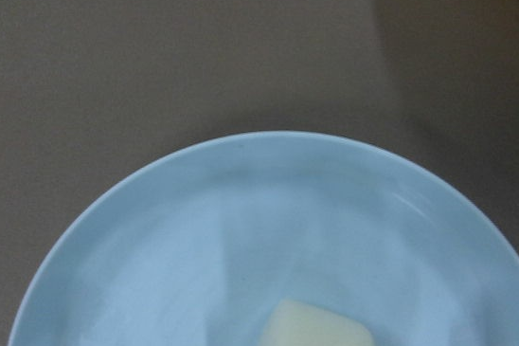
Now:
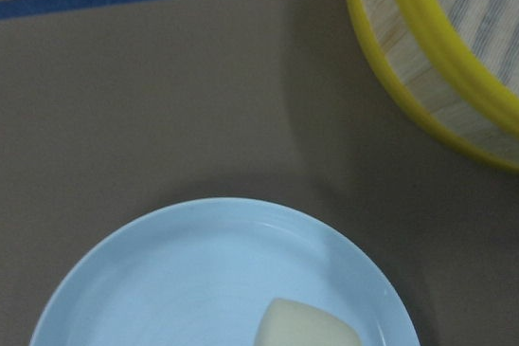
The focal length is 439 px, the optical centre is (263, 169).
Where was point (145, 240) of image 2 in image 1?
[174, 186]
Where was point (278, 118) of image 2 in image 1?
[360, 26]
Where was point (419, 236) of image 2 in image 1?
out of view
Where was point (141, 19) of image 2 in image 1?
out of view
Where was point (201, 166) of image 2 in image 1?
[250, 89]
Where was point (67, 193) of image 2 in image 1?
[71, 122]
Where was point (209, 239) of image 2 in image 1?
[261, 188]
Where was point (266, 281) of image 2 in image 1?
[336, 247]
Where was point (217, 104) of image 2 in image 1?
[274, 4]
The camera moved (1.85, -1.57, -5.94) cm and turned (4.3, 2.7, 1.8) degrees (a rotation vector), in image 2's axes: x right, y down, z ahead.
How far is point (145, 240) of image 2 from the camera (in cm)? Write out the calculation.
In image 1: (174, 186)
Lens distortion: small
Without the rotation = (174, 186) rotated by (-4.3, -2.7, -1.8) degrees = (153, 223)
Disparity in y = 223 - 240 = -17 px
Pixels from centre = 223 - 169 = 54 px
Depth = (focal length * move down - pixels from centre * move ahead) / disparity = (439 * (-1.57) - 54 * (-5.94)) / (-17) = (-689.23 - (-320.76)) / (-17) = -368.47 / (-17) = 21.7 cm
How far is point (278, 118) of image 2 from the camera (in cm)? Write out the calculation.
In image 1: (360, 26)
Lens distortion: small
Without the rotation = (360, 26) rotated by (-4.3, -2.7, -1.8) degrees = (333, 60)
Disparity in y = 60 - 118 = -58 px
Pixels from centre = 60 - 169 = -109 px
Depth = (focal length * move down - pixels from centre * move ahead) / disparity = (439 * (-1.57) - (-109) * (-5.94)) / (-58) = (-689.23 - 647.46) / (-58) = -1336.69 / (-58) = 23.0 cm
